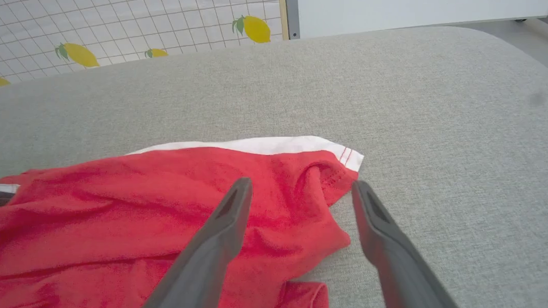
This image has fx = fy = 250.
measured depth of the surface at (159, 258):
0.150 meters
depth at the surface at (368, 175):
0.179 meters
distance from the surface at (439, 33) to the surface at (368, 175):
0.292 meters
the surface at (517, 256) → the surface at (376, 68) length:
0.218 meters
